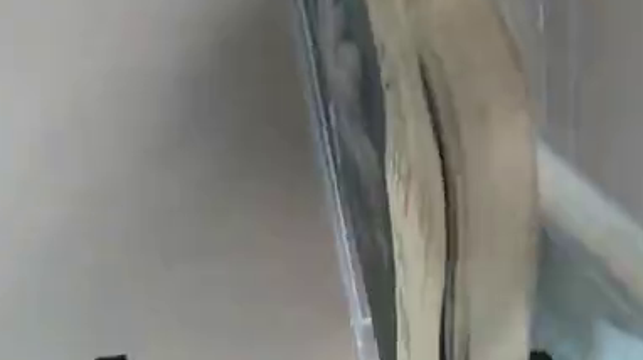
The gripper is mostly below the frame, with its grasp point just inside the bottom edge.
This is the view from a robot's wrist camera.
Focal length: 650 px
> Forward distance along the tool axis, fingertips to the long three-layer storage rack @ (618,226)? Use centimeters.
2.0 centimeters.
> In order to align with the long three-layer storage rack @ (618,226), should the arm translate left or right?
Right.
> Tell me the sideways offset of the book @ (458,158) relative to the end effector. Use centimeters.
Right by 2.3 centimeters.
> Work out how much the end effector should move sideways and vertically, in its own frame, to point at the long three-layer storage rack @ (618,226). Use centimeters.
Right by 7.5 centimeters / up by 2.7 centimeters.
